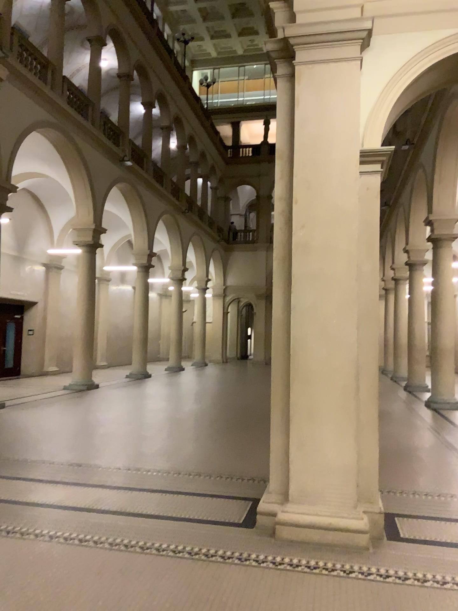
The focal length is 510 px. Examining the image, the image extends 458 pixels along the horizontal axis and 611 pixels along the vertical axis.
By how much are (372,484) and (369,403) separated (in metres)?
0.63

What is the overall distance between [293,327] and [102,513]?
2356mm

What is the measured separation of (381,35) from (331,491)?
3.83 m

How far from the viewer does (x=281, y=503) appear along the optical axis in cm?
411

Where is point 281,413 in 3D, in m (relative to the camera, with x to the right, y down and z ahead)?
(0.44, 0.93, 4.16)

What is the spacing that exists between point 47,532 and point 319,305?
284 cm

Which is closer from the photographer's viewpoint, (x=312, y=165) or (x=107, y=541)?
(x=107, y=541)

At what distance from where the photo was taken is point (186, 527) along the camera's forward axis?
4199 millimetres

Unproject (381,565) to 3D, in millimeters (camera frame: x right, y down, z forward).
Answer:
(1089, 1891, 3598)

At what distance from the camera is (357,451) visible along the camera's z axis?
4004 mm

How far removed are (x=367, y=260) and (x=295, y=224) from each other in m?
0.66

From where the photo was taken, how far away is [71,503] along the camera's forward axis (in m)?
4.67

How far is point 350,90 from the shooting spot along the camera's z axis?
13.9ft

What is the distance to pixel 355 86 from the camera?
4230 mm

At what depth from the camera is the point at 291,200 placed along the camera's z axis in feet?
14.1

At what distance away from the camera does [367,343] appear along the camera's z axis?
164 inches

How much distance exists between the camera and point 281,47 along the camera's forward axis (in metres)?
4.50

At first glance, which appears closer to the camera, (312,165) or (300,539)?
(300,539)

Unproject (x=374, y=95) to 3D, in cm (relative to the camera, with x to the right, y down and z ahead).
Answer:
(125, -174, 434)

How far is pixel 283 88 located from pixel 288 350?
234cm
